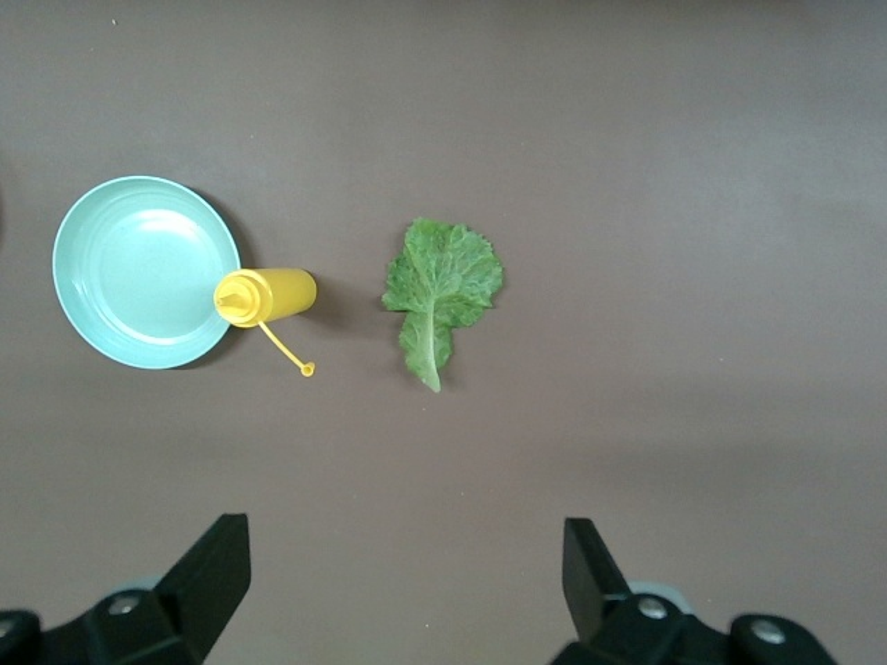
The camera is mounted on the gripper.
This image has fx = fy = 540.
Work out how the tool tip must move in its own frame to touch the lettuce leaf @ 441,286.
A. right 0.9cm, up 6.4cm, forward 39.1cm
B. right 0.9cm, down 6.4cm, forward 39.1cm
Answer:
A.
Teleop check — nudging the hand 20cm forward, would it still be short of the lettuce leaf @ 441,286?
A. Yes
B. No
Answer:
A.
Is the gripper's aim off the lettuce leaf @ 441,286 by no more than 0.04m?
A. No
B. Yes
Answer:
A.
